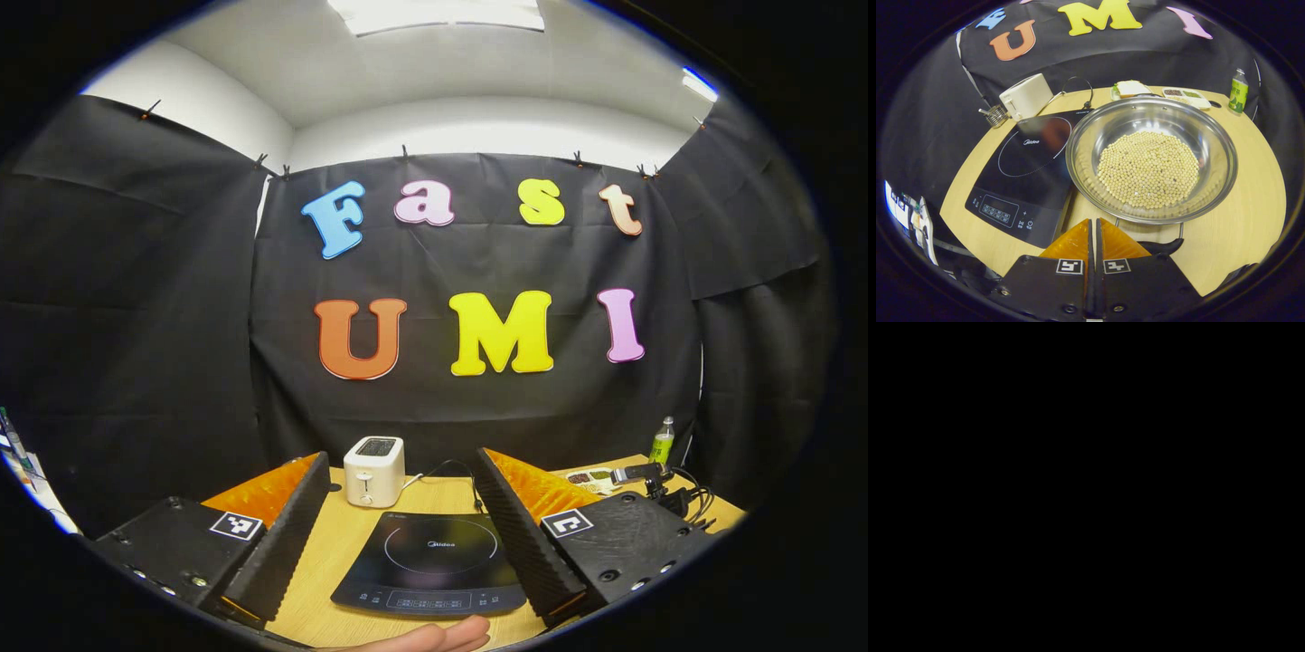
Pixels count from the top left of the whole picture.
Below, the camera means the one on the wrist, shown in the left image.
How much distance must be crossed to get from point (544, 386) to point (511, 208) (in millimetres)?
750

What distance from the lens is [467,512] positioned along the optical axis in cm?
53.9

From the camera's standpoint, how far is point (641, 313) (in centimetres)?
85.0

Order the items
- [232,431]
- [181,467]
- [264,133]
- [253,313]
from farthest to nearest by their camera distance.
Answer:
[264,133]
[253,313]
[232,431]
[181,467]

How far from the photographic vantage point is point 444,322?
36.83 inches

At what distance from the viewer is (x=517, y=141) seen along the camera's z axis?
135.5cm

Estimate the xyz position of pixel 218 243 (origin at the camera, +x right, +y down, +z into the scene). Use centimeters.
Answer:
(-73.5, -33.0, 75.9)

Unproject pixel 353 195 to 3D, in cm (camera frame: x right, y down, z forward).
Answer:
(-30.7, -58.8, 100.1)

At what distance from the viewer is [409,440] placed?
865 millimetres

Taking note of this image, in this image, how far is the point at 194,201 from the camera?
2.097 ft

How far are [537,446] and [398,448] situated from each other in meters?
0.47

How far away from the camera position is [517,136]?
1.36m

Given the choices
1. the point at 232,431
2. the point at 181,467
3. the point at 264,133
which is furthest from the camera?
the point at 264,133

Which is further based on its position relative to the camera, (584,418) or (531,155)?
(531,155)

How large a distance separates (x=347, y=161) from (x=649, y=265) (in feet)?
4.44

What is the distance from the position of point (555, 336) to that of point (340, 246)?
2.696 ft

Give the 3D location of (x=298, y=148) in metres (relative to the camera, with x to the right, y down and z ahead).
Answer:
(-1.029, -1.608, 1.697)

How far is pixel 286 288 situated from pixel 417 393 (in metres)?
0.62

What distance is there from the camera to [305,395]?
884 mm

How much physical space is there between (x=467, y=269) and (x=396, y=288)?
10.07 inches

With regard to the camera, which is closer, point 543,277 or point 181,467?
point 181,467

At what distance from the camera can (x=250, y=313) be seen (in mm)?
917
